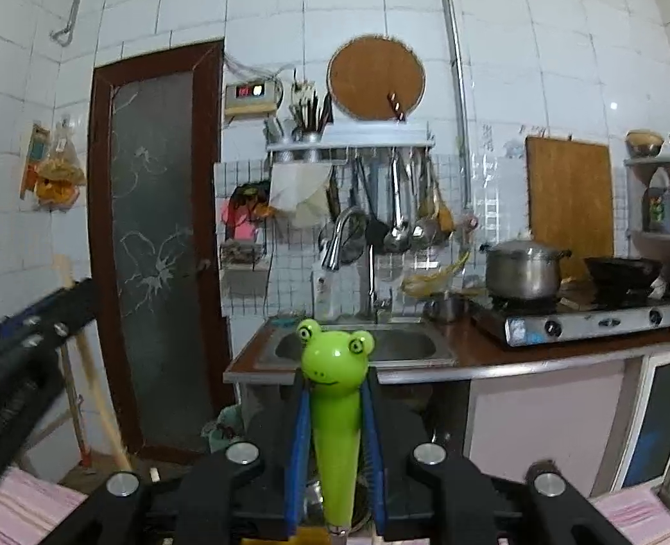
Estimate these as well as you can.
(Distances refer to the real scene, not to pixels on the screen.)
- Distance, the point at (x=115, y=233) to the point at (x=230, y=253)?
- 0.61 m
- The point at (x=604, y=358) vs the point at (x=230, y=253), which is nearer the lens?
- The point at (x=604, y=358)
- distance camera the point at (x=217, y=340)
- 1.54 m
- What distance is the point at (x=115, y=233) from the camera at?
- 1.51 m
